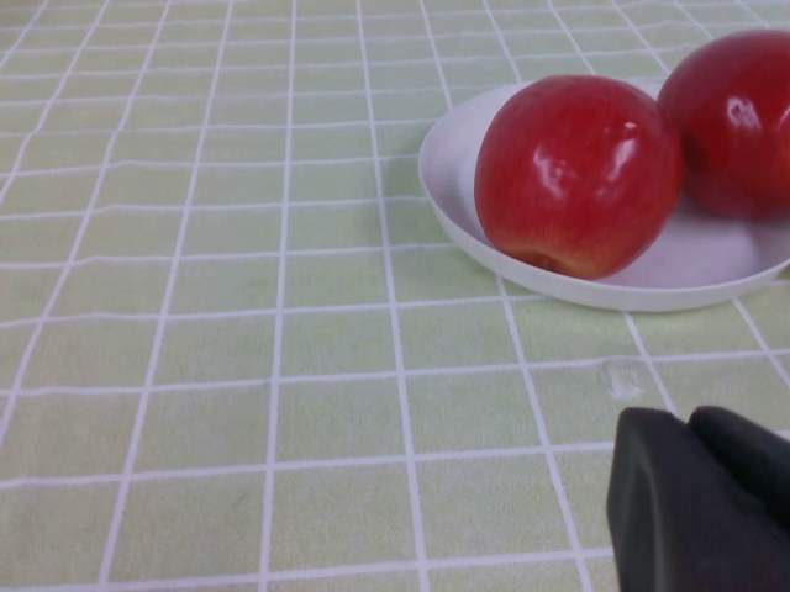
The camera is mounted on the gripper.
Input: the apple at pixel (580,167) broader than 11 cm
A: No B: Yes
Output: A
